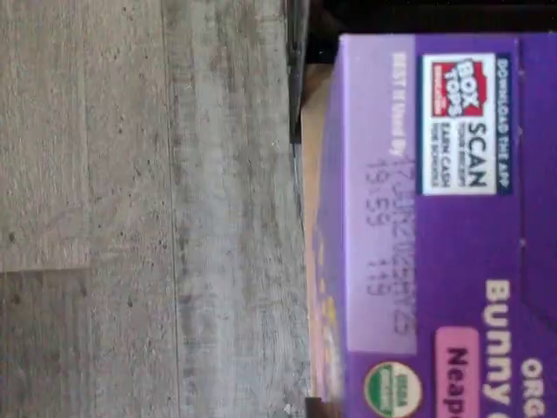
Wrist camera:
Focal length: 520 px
**How far does the camera sit from point (237, 159)? A rough figure will do.**
37 cm

**Along the viewing direction, how far away is point (331, 78)? A rough figure will do.**
30 cm

**Estimate the camera's range to point (313, 240). A rough figure will do.**
26 cm

**How far away from the viewer does point (267, 313) sit? A rough figure will do.**
36 cm

**How far is point (19, 225) from me, looking through this camera? A rough figure will do.**
36 cm

**Is the separation between point (220, 355) and the camera under 30 cm? Return a boolean.**
false

**Depth reading at point (155, 233)? A rough figure will do.**
36 cm

